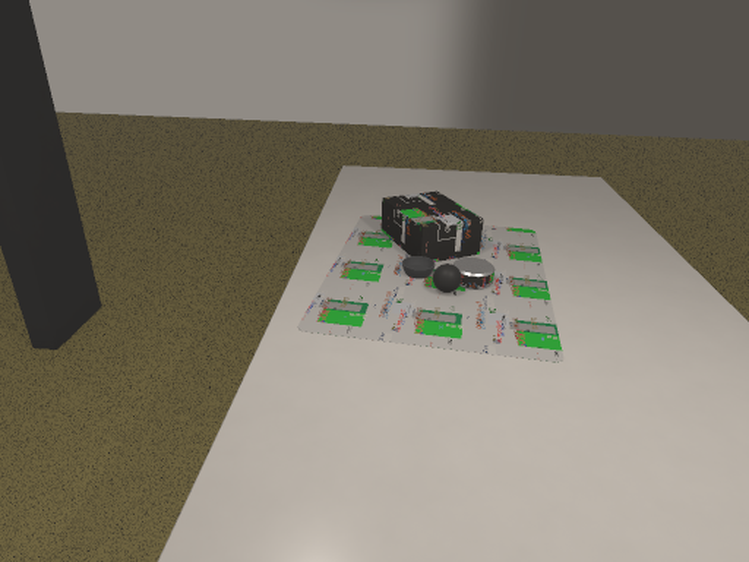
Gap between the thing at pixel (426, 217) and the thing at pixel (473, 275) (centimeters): 6.2 cm
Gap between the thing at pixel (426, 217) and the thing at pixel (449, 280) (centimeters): 9.6 cm
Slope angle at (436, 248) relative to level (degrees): 90°
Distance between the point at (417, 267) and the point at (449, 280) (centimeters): 13.4 cm
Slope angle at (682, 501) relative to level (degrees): 0°
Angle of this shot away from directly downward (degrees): 63°
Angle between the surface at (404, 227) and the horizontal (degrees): 90°
